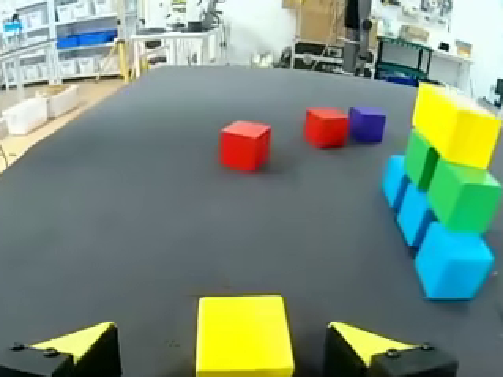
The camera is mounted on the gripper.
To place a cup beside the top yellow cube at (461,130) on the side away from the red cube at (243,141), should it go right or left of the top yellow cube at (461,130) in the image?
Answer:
Right
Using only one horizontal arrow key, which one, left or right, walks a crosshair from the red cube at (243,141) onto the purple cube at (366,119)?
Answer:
Right
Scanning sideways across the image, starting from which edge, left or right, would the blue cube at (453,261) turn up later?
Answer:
Left
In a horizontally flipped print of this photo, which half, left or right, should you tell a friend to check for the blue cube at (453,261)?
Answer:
Left
